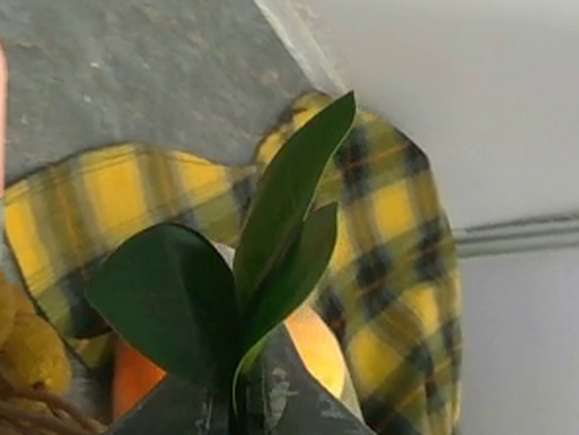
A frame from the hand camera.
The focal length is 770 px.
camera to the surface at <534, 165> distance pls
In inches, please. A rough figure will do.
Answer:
38 inches
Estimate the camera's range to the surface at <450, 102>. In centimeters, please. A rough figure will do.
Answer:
85 centimeters
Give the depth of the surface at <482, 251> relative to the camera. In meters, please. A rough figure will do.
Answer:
1.10 meters
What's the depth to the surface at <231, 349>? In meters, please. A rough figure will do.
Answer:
0.12 meters
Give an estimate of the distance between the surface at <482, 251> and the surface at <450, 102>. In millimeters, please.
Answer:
315 millimeters
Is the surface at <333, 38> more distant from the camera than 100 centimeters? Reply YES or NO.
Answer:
NO
